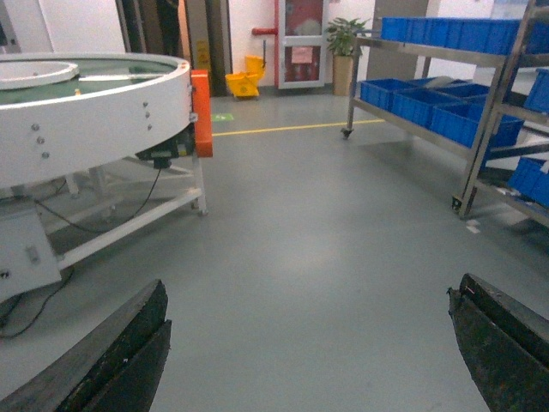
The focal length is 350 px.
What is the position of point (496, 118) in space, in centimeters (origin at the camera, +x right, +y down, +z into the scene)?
(109.2, -48.5, 176.1)

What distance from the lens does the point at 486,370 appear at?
0.089 metres

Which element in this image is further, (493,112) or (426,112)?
(426,112)

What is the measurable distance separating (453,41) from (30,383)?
2.458m

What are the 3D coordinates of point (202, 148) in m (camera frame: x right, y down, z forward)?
(-0.396, -0.320, 1.712)

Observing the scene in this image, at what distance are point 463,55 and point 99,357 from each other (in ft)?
7.563

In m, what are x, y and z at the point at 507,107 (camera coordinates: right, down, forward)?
(1.103, -0.520, 1.689)

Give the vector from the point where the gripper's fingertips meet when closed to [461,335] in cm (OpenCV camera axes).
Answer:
(4.5, 1.4, 0.4)

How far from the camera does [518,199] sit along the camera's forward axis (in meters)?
1.745

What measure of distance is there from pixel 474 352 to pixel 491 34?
7.193 feet

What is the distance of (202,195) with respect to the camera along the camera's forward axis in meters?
2.039

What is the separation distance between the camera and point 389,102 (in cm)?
268.4

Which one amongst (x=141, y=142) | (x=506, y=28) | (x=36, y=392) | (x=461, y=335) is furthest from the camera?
(x=506, y=28)

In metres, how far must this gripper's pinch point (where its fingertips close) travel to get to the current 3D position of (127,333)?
0.049

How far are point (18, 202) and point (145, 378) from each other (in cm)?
142.8

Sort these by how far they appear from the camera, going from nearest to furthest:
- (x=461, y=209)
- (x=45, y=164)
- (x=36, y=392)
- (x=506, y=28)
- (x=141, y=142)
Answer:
(x=36, y=392)
(x=45, y=164)
(x=141, y=142)
(x=506, y=28)
(x=461, y=209)

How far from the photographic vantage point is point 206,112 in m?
1.709

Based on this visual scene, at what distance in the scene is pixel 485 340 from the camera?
0.287ft

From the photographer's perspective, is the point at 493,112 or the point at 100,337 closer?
the point at 100,337

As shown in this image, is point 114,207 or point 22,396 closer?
point 22,396

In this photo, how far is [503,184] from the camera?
1.938 metres

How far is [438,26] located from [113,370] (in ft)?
8.574

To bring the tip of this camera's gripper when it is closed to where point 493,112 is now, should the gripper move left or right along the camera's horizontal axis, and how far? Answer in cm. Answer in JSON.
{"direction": "right", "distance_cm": 106.9}

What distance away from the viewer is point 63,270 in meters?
1.638

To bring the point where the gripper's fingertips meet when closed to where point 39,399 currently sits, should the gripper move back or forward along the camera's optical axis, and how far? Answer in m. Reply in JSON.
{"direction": "back", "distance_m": 0.040}

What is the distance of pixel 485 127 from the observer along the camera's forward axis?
1833 millimetres

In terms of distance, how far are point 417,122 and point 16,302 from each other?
2.503 m
